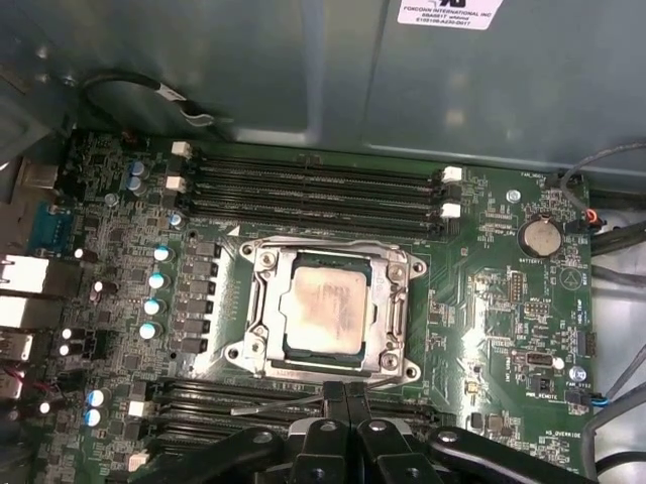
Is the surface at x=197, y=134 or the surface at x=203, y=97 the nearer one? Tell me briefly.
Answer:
It looks like the surface at x=203, y=97 is nearer.
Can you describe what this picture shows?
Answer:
It shows a green motherboard in a metal case, with a processor in its socket, memory slots above and below it, cables at the right, and a black gripper at the bottom edge.
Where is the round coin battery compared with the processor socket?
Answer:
The coin battery is to the right of the processor socket and a bit higher up in the picture.
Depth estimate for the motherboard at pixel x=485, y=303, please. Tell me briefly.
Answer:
Depth: 21.6 cm.
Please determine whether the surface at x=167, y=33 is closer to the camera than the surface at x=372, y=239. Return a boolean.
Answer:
true
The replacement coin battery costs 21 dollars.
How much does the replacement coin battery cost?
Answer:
21 dollars
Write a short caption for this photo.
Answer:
A robot gripper reaches over a green computer motherboard inside a metal case.
